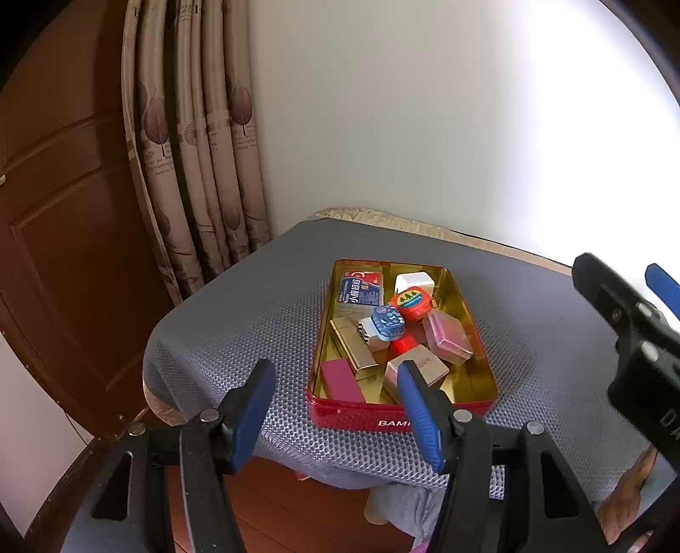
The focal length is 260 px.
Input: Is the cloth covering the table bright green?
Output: No, the cloth covering the table is grey.
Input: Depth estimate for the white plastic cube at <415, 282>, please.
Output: Approx. 36.4 cm
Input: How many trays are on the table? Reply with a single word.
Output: One
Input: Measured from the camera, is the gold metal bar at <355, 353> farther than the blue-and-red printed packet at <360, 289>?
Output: No
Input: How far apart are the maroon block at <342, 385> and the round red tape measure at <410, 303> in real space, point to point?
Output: Approx. 13.9 cm
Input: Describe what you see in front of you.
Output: A red-rimmed tray with a gold interior holds an assortment of small boxes, blocks and round items on a grey-covered table, with a brown door and patterned curtains behind it and black and blue gripper parts in the foreground.
